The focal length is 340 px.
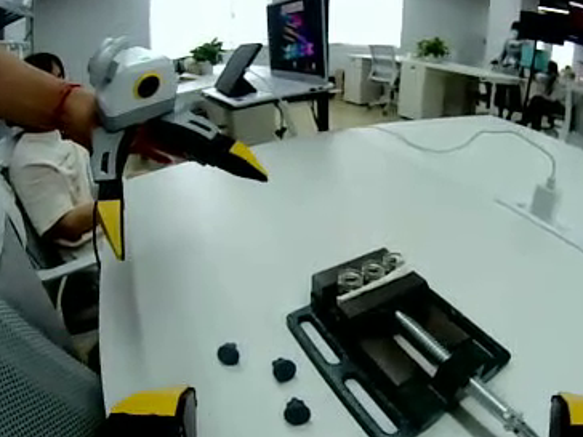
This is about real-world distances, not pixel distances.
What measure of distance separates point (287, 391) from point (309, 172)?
0.419 m

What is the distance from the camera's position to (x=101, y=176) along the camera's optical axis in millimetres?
264

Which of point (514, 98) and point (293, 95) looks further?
point (514, 98)

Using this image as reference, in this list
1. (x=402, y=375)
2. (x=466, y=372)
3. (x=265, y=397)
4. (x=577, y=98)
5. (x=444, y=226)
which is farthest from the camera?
(x=577, y=98)

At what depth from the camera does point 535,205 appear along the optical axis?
0.412 m

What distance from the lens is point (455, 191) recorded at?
0.505 m

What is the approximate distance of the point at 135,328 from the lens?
11.83 inches

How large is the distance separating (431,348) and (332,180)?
0.382m

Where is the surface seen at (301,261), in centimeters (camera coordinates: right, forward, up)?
(1.1, 37.5, -4.8)

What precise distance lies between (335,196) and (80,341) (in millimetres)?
911

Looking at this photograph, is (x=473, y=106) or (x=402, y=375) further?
(x=473, y=106)

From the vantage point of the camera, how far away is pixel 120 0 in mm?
3108

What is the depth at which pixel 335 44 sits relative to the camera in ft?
13.875

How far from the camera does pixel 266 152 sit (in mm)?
698

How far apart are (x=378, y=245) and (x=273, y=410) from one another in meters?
0.233

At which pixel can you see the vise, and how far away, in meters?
(398, 340), 0.241 meters

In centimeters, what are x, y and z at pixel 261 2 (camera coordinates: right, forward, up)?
(-52.5, 376.8, 277.4)

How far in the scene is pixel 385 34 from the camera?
14.300 feet
